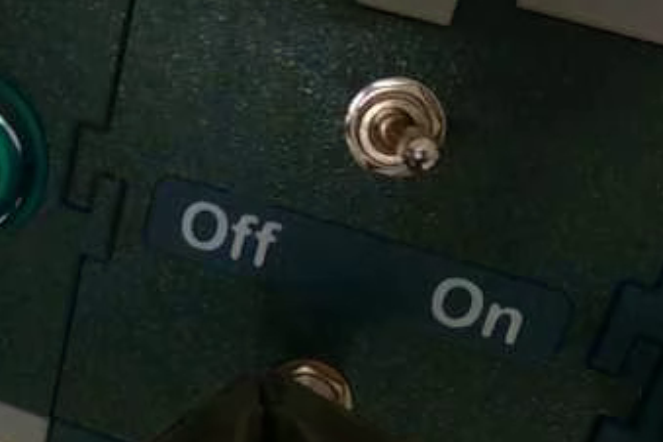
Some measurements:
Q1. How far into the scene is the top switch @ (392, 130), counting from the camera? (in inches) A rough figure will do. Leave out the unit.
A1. 6

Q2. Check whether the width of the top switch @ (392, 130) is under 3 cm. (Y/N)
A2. Y

